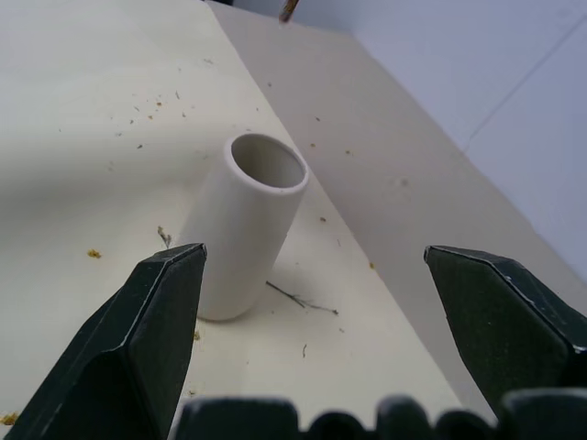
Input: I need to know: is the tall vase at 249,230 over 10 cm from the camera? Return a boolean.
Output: True
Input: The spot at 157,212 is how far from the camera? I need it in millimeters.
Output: It's 340 mm away.
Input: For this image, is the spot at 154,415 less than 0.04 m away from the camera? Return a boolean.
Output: False
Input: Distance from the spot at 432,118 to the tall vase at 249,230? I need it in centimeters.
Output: approx 61.9 cm
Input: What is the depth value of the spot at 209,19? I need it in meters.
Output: It's roughly 0.652 m from the lens.
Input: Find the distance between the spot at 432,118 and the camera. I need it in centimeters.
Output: Depth: 72.3 cm.
